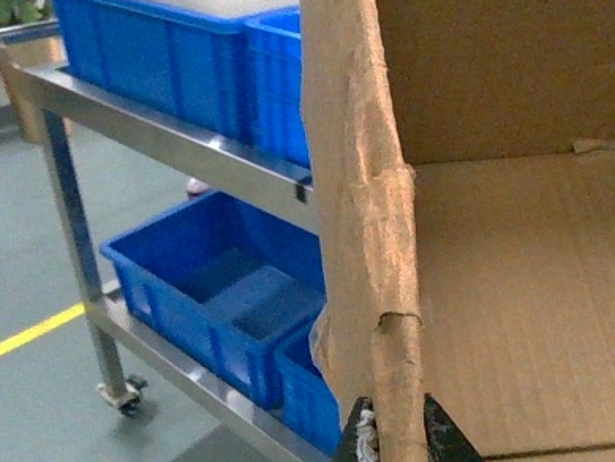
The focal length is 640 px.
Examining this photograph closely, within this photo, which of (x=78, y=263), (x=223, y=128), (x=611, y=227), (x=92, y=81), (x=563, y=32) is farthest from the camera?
(x=78, y=263)

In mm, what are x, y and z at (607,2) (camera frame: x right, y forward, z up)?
(118, 253, 90)

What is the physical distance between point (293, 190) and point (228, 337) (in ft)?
1.394

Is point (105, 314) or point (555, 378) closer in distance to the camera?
point (555, 378)

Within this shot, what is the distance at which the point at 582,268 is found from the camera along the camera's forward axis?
0.302 m

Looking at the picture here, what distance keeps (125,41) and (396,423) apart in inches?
39.85

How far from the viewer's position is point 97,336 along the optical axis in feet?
4.887

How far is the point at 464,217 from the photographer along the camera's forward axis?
31.9 cm

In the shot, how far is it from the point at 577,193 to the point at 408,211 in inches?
10.56

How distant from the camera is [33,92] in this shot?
1171 millimetres

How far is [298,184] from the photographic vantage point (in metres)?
0.776

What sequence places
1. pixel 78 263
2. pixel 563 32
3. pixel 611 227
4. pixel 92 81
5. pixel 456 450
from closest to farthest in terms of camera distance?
pixel 456 450 → pixel 563 32 → pixel 611 227 → pixel 92 81 → pixel 78 263

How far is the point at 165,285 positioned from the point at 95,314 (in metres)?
0.300

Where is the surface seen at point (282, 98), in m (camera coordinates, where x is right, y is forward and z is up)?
(-0.030, 0.809, 0.163)

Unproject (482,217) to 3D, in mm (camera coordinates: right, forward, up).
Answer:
(88, 319, 7)

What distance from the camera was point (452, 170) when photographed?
0.334 meters

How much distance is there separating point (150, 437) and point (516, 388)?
1.500 m

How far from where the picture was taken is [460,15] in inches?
10.10

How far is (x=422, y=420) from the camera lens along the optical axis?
3.19 inches

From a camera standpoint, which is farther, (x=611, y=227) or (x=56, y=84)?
(x=56, y=84)

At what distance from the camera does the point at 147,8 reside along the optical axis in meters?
0.906

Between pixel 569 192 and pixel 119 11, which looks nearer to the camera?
pixel 569 192

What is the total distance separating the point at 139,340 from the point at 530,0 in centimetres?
120.7
